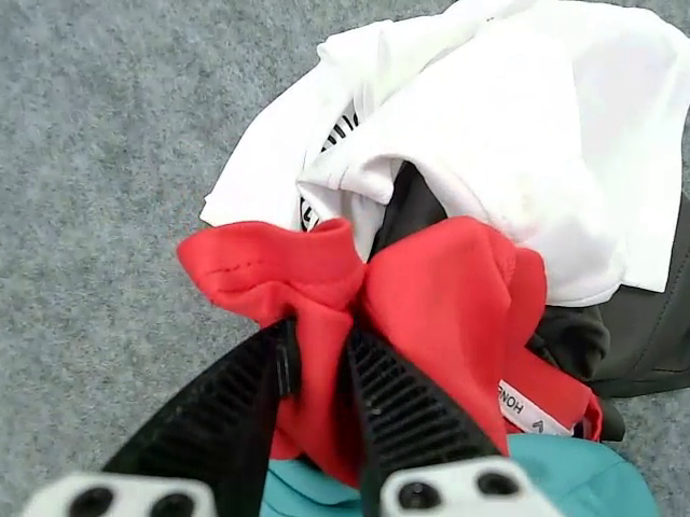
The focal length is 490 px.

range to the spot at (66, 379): 24.2 cm
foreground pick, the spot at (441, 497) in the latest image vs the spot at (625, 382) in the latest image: The spot at (441, 497) in the latest image
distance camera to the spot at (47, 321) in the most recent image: 24.1 cm
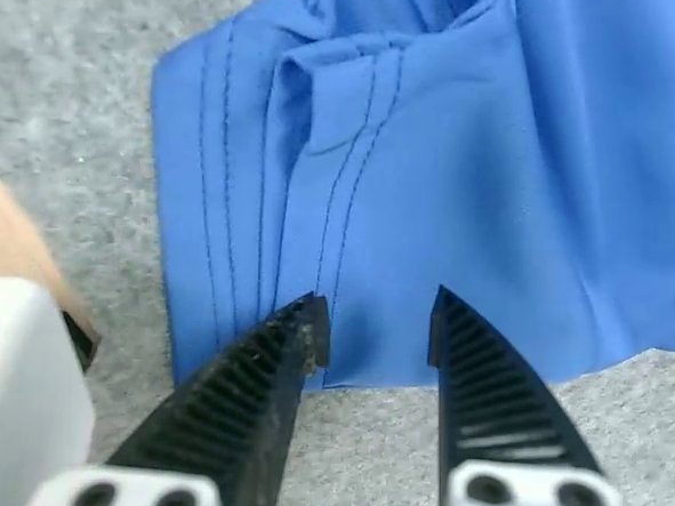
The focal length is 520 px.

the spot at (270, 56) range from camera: 11.3 cm
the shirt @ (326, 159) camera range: 12.6 cm
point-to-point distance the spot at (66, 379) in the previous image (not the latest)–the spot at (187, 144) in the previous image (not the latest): 13.1 cm
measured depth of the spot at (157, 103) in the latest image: 11.5 cm
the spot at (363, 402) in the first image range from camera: 9.7 cm
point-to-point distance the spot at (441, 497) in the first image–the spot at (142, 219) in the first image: 21.2 cm
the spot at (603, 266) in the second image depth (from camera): 15.5 cm
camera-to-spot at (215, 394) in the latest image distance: 9.8 cm
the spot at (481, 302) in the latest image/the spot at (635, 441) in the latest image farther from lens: The spot at (635, 441) in the latest image
